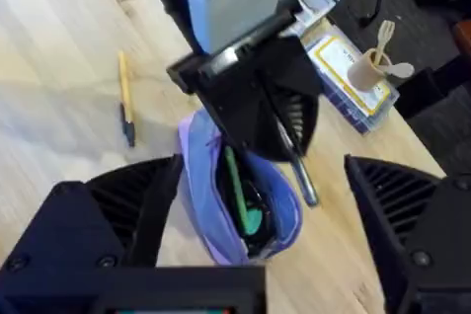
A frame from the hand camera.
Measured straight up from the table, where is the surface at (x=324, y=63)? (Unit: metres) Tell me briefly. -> The surface at (x=324, y=63) is 0.034 m above the table.
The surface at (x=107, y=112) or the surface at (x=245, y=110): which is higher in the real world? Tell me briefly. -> The one that's higher is the surface at (x=245, y=110).
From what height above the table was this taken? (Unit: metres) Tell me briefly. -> The camera is 0.463 m above the table.
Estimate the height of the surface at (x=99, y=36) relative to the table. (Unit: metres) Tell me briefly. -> The surface at (x=99, y=36) is 0.000 m above the table.
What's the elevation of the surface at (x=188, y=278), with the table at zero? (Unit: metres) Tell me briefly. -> Measured up from the table, the surface at (x=188, y=278) is at 0.381 m.
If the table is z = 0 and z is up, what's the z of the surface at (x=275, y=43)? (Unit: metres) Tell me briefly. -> Measured up from the table, the surface at (x=275, y=43) is at 0.284 m.
